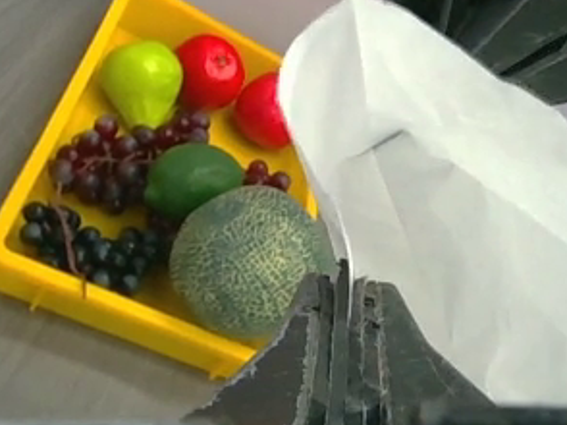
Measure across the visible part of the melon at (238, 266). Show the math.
True size ~ 11.2 cm
Opposite edges: (193, 315), (297, 203)
Apparent size = sqrt((297 - 193)**2 + (315 - 203)**2) = 153 px
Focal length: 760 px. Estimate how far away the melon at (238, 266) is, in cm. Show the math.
Depth = focal length * true size / apparent size = 760 * 11.2 / 153 = 55.6 cm
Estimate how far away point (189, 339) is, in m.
0.56
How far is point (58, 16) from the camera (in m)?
0.76
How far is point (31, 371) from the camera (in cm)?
54.3
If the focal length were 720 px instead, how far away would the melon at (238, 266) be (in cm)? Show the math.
Depth = focal length * true size / apparent size = 720 * 11.2 / 153 = 52.7 cm
